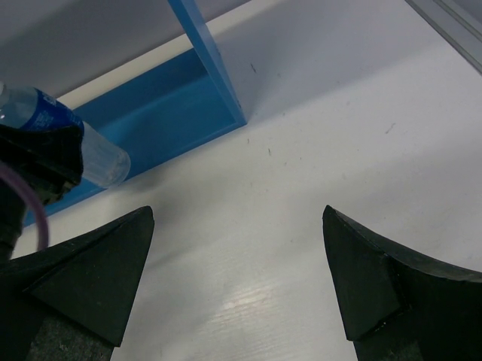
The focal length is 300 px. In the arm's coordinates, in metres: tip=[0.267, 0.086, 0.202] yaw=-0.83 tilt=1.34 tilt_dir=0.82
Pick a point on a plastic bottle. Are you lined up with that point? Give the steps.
Plastic bottle: pixel (27, 109)
Where the gripper would land if lowered straight down: (303, 271)
Gap right in the picture ≈ -0.239 m
Gap up in the picture ≈ 0.146 m
Picture right, in the arm's axes = (cos(yaw), sin(yaw)) = (cos(-0.83), sin(-0.83)) = (0.675, -0.738)
Picture up, in the arm's axes = (-sin(yaw), cos(yaw)) = (0.738, 0.675)
Move = gap right · picture right + gap up · picture up = -0.239 · (0.675, -0.738) + 0.146 · (0.738, 0.675) = (-0.054, 0.275) m
Goal = tip + move = (0.267, 0.086) + (-0.054, 0.275) = (0.213, 0.361) m
Length of the move = √((-0.054)² + 0.275²) = 0.280 m
Lined up (within 0.02 m)? 0.280 ≥ 0.02, so no
